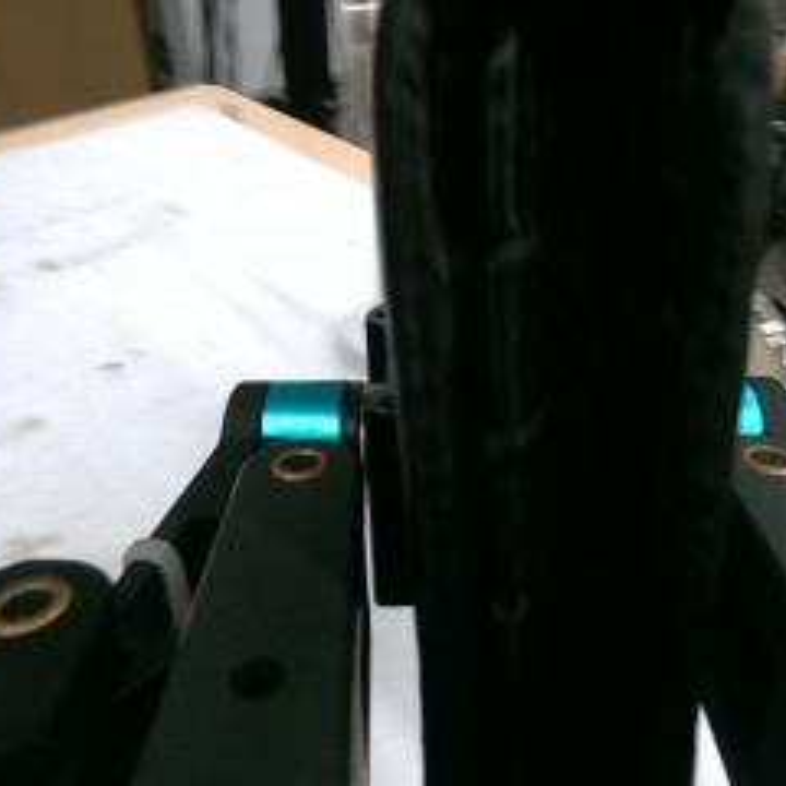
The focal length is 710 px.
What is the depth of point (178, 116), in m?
0.649
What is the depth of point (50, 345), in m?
0.388
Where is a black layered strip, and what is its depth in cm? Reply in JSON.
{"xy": [571, 112], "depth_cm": 5.5}
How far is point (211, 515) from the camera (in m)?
0.081
